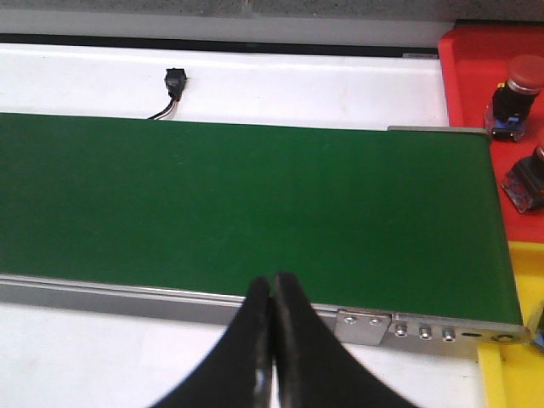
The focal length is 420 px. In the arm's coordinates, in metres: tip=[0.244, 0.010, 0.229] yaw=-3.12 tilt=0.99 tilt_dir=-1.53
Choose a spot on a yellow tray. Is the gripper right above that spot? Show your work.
Yellow tray: pixel (512, 369)
Spot straight below the gripper: (289, 407)
Offset right in the picture ≈ 0.159 m
Offset up in the picture ≈ 0.031 m
Picture right, in the arm's axes = (cos(yaw), sin(yaw)) = (cos(-3.12), sin(-3.12)) = (-1.000, -0.022)
Picture up, in the arm's axes = (-sin(yaw), cos(yaw)) = (0.022, -1.000)
Move = offset right · picture right + offset up · picture up = 0.159 · (-1.000, -0.022) + 0.031 · (0.022, -1.000) = (-0.158, -0.034) m
New position = tip + move = (0.244, 0.010) + (-0.158, -0.034) = (0.086, -0.024) m
Distance to move = √((-0.158)² + (-0.034)²) = 0.162 m
Lined up (within 0.02 m)? 0.162 ≥ 0.02, so no
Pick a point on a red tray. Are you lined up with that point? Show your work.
Red tray: pixel (477, 54)
Spot straight below the gripper: (289, 407)
Offset right in the picture ≈ 0.219 m
Offset up in the picture ≈ 0.348 m
Picture right, in the arm's axes = (cos(yaw), sin(yaw)) = (cos(-3.12), sin(-3.12)) = (-1.000, -0.022)
Picture up, in the arm's axes = (-sin(yaw), cos(yaw)) = (0.022, -1.000)
Move = offset right · picture right + offset up · picture up = 0.219 · (-1.000, -0.022) + 0.348 · (0.022, -1.000) = (-0.211, -0.353) m
New position = tip + move = (0.244, 0.010) + (-0.211, -0.353) = (0.033, -0.343) m
Distance to move = √((-0.211)² + (-0.353)²) = 0.411 m
Lined up (within 0.02 m)? 0.411 ≥ 0.02, so no
